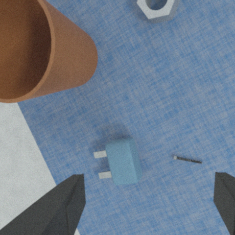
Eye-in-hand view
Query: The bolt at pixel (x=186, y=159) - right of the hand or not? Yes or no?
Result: Yes
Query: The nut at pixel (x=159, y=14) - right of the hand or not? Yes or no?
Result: Yes
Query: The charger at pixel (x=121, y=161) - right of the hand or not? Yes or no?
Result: No
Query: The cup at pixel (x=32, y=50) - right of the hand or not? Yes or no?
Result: No
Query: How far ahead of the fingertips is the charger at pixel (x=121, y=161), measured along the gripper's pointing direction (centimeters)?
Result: Looks like 10.1 cm.
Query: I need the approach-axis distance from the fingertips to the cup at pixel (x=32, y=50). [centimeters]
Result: Looks like 14.4 cm.
